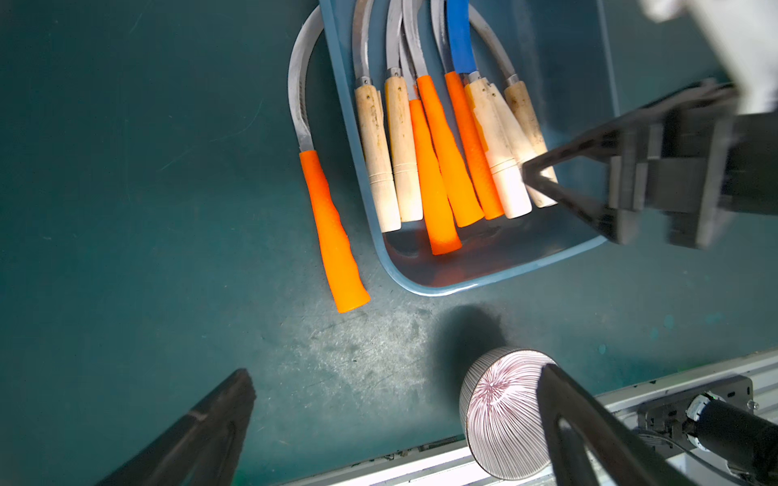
| remaining gripper advance to the blue tub at (x=549, y=33) | 266 mm |
| remaining gripper advance to the orange-handled sickle at (x=349, y=294) | 140 mm |
| the orange-handled sickle at (x=349, y=294) lateral position vs fingertips | left: 33 mm |
| required lateral move for the blue tub at (x=549, y=33) | right |
